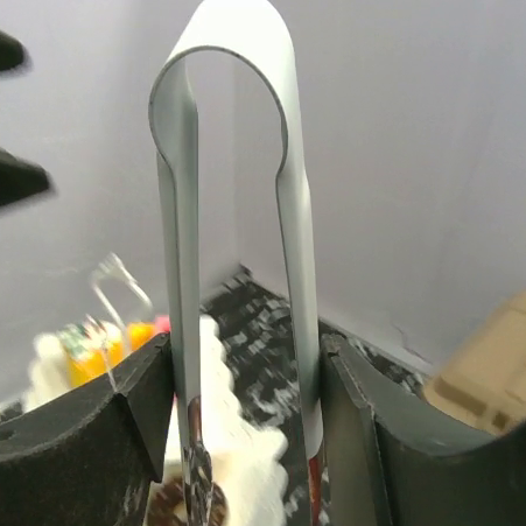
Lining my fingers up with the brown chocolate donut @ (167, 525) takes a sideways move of 7 cm to the left.
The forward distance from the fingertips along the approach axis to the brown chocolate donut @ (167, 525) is 3 cm.
